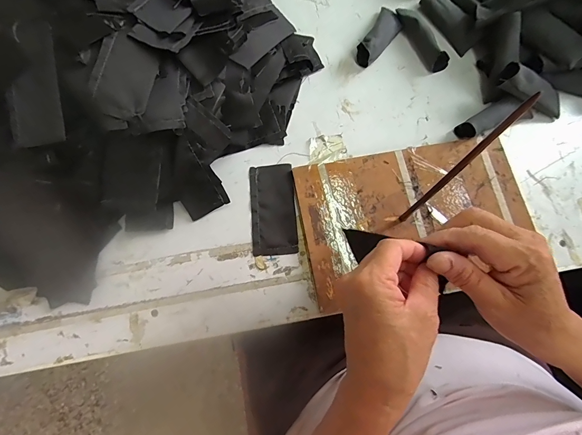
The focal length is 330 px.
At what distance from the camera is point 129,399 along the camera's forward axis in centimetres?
106.3

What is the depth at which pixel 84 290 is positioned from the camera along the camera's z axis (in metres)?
0.38

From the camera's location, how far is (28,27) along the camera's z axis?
312mm

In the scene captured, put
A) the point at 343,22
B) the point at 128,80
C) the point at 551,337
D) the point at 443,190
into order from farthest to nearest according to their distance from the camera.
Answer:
the point at 343,22 → the point at 443,190 → the point at 128,80 → the point at 551,337

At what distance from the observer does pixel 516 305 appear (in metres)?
0.22

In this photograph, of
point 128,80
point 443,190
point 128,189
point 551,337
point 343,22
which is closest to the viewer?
point 551,337

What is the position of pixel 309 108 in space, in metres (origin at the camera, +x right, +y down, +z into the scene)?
(0.025, -0.151, 0.446)

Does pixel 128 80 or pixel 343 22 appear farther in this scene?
pixel 343 22

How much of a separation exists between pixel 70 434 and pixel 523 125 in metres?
1.40

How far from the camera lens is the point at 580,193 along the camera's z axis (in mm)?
416

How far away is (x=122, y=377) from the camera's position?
107.4 centimetres

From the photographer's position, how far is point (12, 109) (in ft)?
1.03

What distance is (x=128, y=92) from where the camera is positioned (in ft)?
1.05

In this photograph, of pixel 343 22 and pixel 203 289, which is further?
pixel 343 22

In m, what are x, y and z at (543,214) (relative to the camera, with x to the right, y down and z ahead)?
(0.316, -0.005, 0.410)

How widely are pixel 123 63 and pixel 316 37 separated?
282mm

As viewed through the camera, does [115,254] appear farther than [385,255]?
Yes

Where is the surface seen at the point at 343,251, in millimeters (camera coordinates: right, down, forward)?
(60, 40, 381)

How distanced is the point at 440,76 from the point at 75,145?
1.530 ft

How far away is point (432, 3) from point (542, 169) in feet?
0.92

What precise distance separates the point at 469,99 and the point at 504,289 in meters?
0.33

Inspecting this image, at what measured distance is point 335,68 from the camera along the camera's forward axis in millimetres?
465

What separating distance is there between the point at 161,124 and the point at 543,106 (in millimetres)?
479
